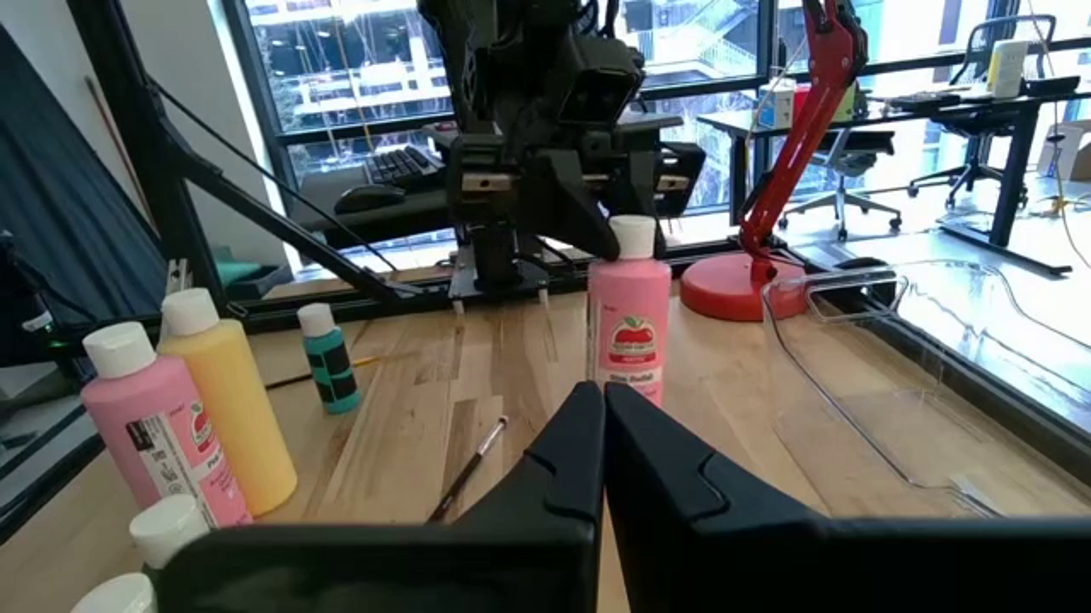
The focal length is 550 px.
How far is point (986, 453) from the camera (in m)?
0.37
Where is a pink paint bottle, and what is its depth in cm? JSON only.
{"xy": [631, 281], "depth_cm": 31.2}
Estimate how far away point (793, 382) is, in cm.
47.3
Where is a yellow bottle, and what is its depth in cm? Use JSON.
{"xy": [207, 341], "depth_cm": 34.6}
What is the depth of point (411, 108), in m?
3.35
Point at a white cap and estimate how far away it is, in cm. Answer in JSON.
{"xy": [120, 346], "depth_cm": 29.5}
